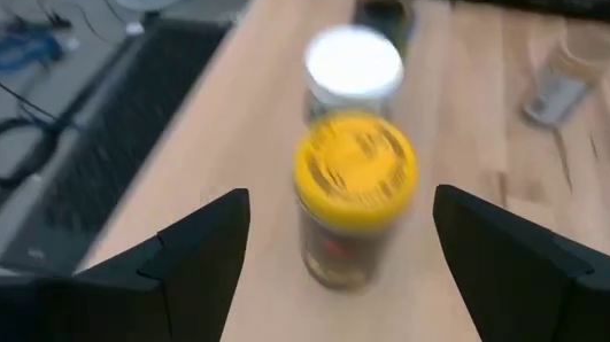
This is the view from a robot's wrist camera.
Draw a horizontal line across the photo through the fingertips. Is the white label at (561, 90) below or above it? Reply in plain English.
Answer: In the photo, the white label at (561, 90) is above the fingertips.
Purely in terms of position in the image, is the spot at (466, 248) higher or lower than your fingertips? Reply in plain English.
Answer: The spot at (466, 248) is lower in the image.
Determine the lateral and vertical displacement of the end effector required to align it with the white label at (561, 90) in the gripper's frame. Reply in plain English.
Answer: In the gripper frame, pointing the fingers straight at the white label at (561, 90) calls for a shift of 269 mm to the right and 34 mm down.
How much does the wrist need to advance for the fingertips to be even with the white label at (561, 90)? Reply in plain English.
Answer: Close to 315 mm.
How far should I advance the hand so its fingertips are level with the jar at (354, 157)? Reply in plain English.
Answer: 42 mm forward.
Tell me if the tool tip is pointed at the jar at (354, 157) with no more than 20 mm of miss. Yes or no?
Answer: Yes
